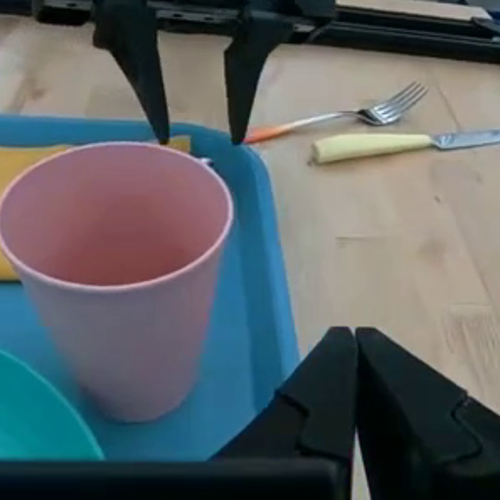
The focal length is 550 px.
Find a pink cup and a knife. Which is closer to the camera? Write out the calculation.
Pink cup: pixel (113, 216), depth ~ 23.7 cm
Knife: pixel (337, 148), depth ~ 43.2 cm
Depths: 23.7 < 43.2
Answer: pink cup
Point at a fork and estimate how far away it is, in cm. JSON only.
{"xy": [386, 111], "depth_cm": 50.2}
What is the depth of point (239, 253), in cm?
34.3
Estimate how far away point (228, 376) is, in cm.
27.9
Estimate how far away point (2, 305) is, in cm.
29.3
